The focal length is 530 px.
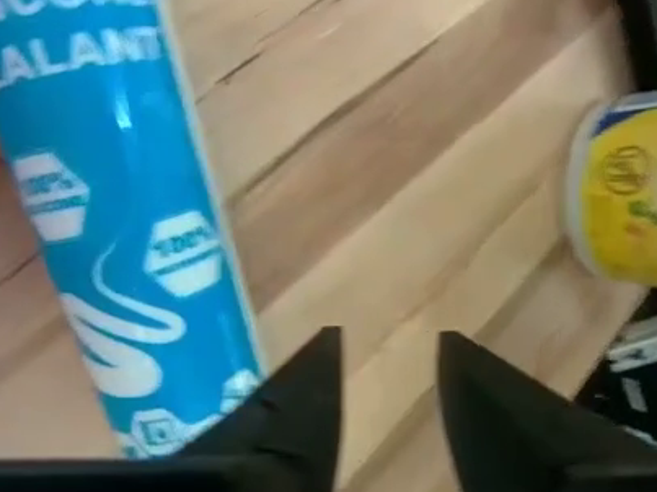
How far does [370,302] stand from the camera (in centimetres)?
23.0

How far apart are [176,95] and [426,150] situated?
5.18 inches

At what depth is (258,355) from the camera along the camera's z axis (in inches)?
6.22

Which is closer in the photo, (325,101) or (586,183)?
(325,101)

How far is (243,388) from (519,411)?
0.315ft

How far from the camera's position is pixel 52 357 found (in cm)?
16.5

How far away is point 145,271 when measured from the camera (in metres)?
0.132

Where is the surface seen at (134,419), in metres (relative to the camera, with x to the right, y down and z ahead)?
(-0.051, 0.046, 0.140)

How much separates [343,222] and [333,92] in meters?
0.051

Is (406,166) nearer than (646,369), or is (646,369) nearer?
(406,166)

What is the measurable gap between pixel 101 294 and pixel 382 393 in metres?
0.145

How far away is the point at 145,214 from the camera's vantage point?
0.430 ft

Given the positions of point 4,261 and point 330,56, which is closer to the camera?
point 4,261

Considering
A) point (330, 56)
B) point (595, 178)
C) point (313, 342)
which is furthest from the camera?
point (595, 178)

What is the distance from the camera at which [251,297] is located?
199 mm

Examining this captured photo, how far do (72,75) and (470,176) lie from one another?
184 mm

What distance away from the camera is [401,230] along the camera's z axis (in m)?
0.235

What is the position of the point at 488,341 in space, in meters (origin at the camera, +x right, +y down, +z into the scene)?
(0.085, 0.051, 0.275)

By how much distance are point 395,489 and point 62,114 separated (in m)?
0.215

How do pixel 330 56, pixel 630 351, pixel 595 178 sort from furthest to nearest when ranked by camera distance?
pixel 630 351
pixel 595 178
pixel 330 56

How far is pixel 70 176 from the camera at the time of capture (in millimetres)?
126

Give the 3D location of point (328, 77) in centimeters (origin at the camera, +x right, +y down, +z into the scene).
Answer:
(0.0, -6.5, 20.7)

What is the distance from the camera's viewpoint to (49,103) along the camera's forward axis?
0.401ft
